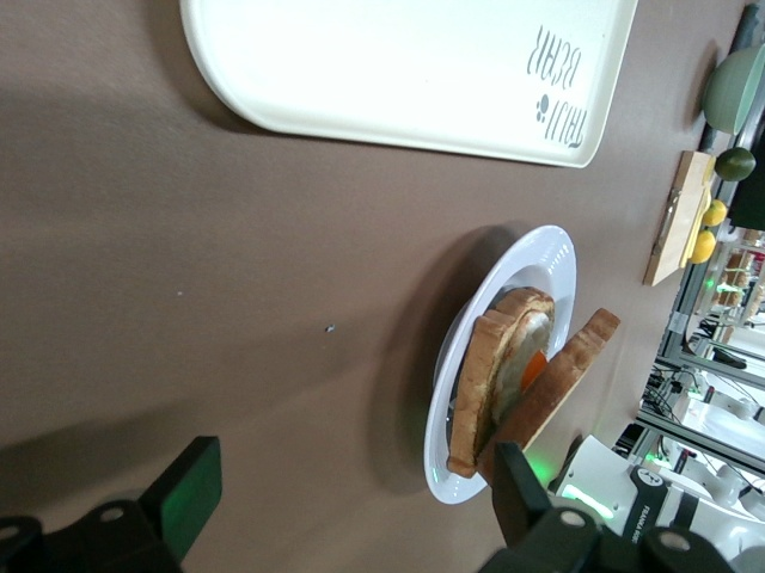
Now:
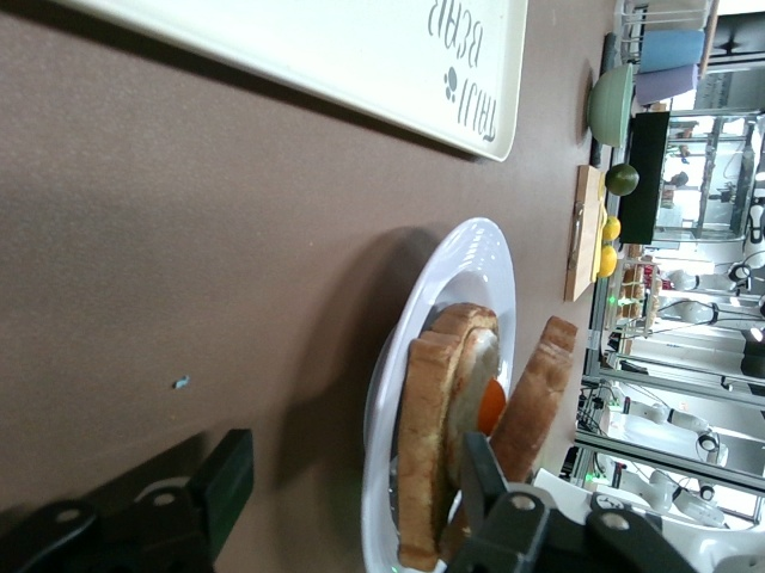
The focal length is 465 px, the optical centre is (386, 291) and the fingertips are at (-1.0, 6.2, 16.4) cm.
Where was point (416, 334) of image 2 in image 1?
[482, 312]
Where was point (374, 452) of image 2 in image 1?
[440, 389]
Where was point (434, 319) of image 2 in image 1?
[499, 299]
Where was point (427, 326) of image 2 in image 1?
[492, 305]
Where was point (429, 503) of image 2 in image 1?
[474, 431]
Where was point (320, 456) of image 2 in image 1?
[403, 386]
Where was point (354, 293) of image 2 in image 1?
[441, 275]
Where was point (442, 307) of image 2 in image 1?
[509, 288]
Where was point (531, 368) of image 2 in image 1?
[565, 348]
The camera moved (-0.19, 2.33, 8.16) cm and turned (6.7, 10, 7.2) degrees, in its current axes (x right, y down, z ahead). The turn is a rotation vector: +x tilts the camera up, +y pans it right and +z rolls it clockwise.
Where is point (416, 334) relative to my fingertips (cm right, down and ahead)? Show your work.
In image 1: (482, 312)
Lens distortion: small
Corrected for the turn = (482, 312) rotated by (-6.7, -10, -7.2) degrees = (405, 359)
Shift in y = 359 − 334 = 25 px
Pixels from centre = 359 − 291 = 68 px
Depth = (focal length × move down − pixels from centre × move ahead) / shift = (465 × 2.33 − 68 × 8.16) / 25 = (1083.45 − 554.88) / 25 = 528.57 / 25 = 21.1 cm
Right of the camera = (x − centre x) × depth / focal length = (416 − 386) × 21.1 / 465 = 1.4 cm
Down from the camera = (y − centre y) × depth / focal length = (334 − 291) × 21.1 / 465 = 2.0 cm
Offset = (right, down, depth) − fingertips = (1.4, 2.0, 21.1) − (-1.0, 6.2, 16.4) = (2.4, -4.2, 4.7) cm
Would the fingertips close on that exact spot? no
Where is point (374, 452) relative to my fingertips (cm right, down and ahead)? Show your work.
In image 1: (440, 389)
Lens distortion: small
Corrected for the turn = (440, 389) rotated by (-6.7, -10, -7.2) degrees = (375, 444)
Shift in y = 444 − 452 = -8 px, too small to triangulate
Depth by eye ≈ 18.4 cm
Right of the camera = (x − centre x) × depth / focal length = (374 − 386) × 18.4 / 465 = -0.5 cm
Down from the camera = (y − centre y) × depth / focal length = (452 − 291) × 18.4 / 465 = 6.4 cm
Offset = (right, down, depth) − fingertips = (-0.5, 6.4, 18.4) − (-1.0, 6.2, 16.4) = (0.5, 0.2, 2.0) cm
Would the fingertips close on that exact spot? no
